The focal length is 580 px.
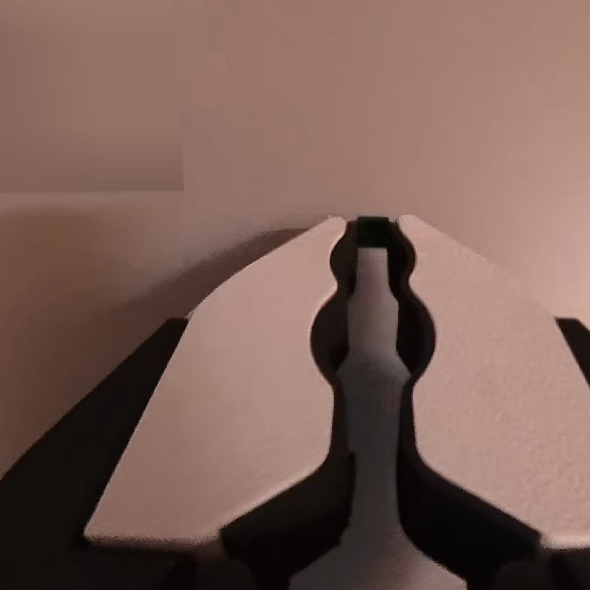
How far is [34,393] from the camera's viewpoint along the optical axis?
0.608 feet

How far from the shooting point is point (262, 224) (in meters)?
0.173

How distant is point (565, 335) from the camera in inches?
3.43

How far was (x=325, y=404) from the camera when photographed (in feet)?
0.266

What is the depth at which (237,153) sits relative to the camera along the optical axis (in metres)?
0.174

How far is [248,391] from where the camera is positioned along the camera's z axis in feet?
0.277

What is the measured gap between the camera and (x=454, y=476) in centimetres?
6.9
